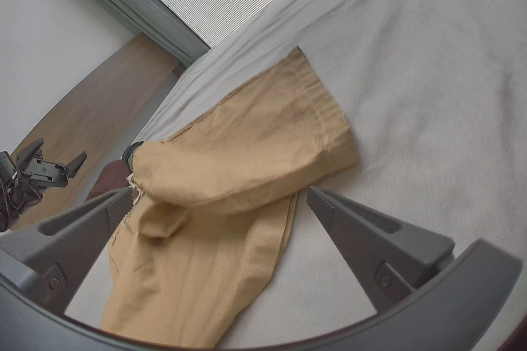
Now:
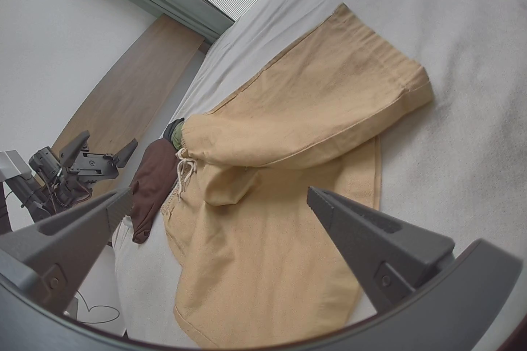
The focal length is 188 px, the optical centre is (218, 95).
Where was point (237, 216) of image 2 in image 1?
[169, 250]
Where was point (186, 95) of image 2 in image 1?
[153, 117]
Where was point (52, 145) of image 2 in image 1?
[12, 150]
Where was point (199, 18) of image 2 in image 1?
[176, 41]
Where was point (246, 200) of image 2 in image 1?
[178, 235]
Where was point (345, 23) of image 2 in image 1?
[296, 67]
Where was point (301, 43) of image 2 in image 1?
[254, 83]
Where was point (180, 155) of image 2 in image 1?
[130, 180]
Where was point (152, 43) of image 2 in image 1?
[126, 60]
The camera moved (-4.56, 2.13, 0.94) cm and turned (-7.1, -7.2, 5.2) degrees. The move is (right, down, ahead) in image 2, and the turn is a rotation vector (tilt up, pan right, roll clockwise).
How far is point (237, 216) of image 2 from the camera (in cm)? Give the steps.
Same point in image 1: (169, 250)
Lens distortion: too large to triangulate
Depth ≈ 21.5 cm
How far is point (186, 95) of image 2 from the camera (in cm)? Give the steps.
Same point in image 1: (153, 117)
Lens distortion: small
Without the rotation = (153, 117) rotated by (7.1, 7.2, -5.2) degrees = (180, 98)
Disparity in x = 180 - 186 = -6 px, too small to triangulate
Depth ≈ 103.9 cm
